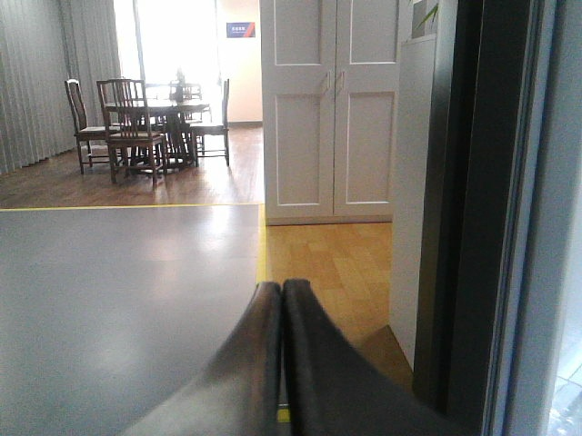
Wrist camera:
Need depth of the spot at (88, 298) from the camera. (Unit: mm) 2284 millimeters
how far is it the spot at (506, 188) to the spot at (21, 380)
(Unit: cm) 185.9 centimeters
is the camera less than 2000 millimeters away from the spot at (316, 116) no
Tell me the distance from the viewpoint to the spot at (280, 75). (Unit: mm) 3035 millimeters
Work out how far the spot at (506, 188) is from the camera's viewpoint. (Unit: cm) 37.4 centimeters
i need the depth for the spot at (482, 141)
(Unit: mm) 380 millimeters
